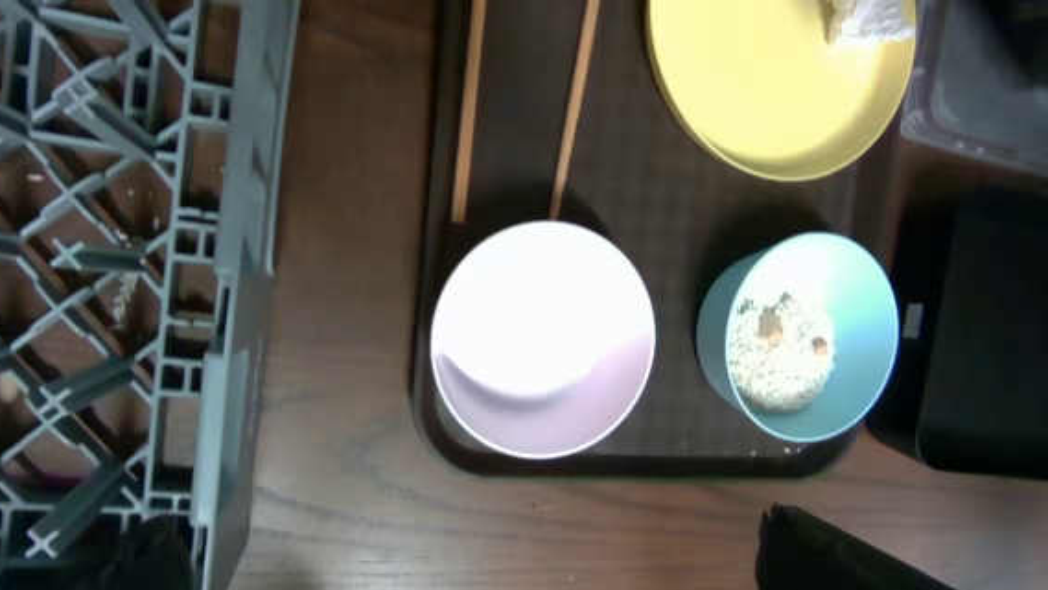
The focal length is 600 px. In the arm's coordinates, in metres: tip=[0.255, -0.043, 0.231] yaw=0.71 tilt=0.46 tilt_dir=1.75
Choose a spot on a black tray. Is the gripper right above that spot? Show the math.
Black tray: pixel (689, 212)
Where the gripper would land: (352, 366)
Offset right in the image ≈ 0.202 m
Offset up in the image ≈ 0.093 m
Image right, in the arm's axes = (cos(yaw), sin(yaw)) = (cos(0.71), sin(0.71)) = (0.758, 0.652)
Image up, in the arm's axes = (-sin(yaw), cos(yaw)) = (-0.652, 0.758)
Move = offset right × image right + offset up × image up = 0.202 × (0.758, 0.652) + 0.093 × (-0.652, 0.758) = (0.092, 0.202) m
Goal = tip + move = (0.255, -0.043) + (0.092, 0.202) = (0.347, 0.159) m
Length of the move = √(0.092² + 0.202²) = 0.222 m
Lined up (within 0.02 m)? 0.222 ≥ 0.02, so no
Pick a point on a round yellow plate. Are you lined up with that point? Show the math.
Round yellow plate: pixel (783, 100)
Where the gripper would land: (352, 366)
Offset right in the image ≈ 0.266 m
Offset up in the image ≈ 0.165 m
Image right, in the arm's axes = (cos(yaw), sin(yaw)) = (cos(0.71), sin(0.71)) = (0.758, 0.652)
Image up, in the arm's axes = (-sin(yaw), cos(yaw)) = (-0.652, 0.758)
Move = offset right × image right + offset up × image up = 0.266 × (0.758, 0.652) + 0.165 × (-0.652, 0.758) = (0.094, 0.299) m
Goal = tip + move = (0.255, -0.043) + (0.094, 0.299) = (0.349, 0.256) m
Length of the move = √(0.094² + 0.299²) = 0.313 m
Lined up (within 0.02 m)? 0.313 ≥ 0.02, so no
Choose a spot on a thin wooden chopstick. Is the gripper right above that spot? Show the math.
Thin wooden chopstick: pixel (562, 153)
Where the gripper would land: (352, 366)
Offset right in the image ≈ 0.118 m
Offset up in the image ≈ 0.122 m
Image right, in the arm's axes = (cos(yaw), sin(yaw)) = (cos(0.71), sin(0.71)) = (0.758, 0.652)
Image up, in the arm's axes = (-sin(yaw), cos(yaw)) = (-0.652, 0.758)
Move = offset right × image right + offset up × image up = 0.118 × (0.758, 0.652) + 0.122 × (-0.652, 0.758) = (0.010, 0.169) m
Goal = tip + move = (0.255, -0.043) + (0.010, 0.169) = (0.265, 0.126) m
Length of the move = √(0.010² + 0.169²) = 0.169 m
Lined up (within 0.02 m)? 0.169 ≥ 0.02, so no
